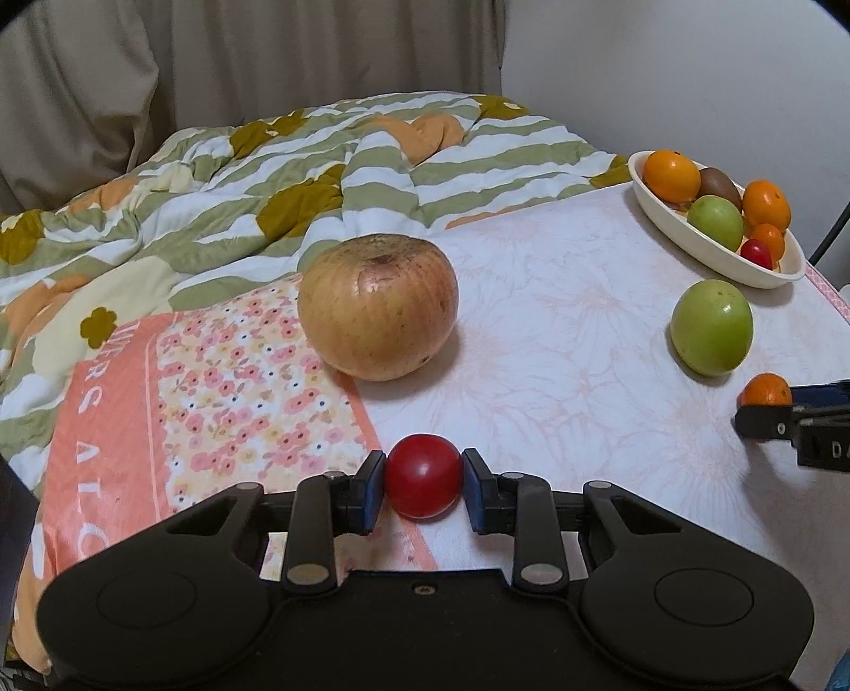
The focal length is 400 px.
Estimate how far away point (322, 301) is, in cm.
15.2
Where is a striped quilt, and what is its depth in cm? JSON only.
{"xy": [266, 186], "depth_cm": 65.0}
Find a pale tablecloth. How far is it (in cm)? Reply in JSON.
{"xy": [558, 346], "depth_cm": 20.6}
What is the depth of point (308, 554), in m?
0.069
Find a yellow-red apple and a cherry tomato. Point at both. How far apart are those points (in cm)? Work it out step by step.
Yellow-red apple: at (377, 309), depth ≈ 15.0 cm
Cherry tomato: at (423, 479), depth ≈ 13.6 cm
Difference across the image ≈ 6.4 cm
Depth difference = 15.0 − 13.6 = 1.4 cm
Distance = √(difference across the image² + depth difference²) = √(6.4² + 1.4²) = 6.6 cm
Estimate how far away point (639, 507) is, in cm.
8.6
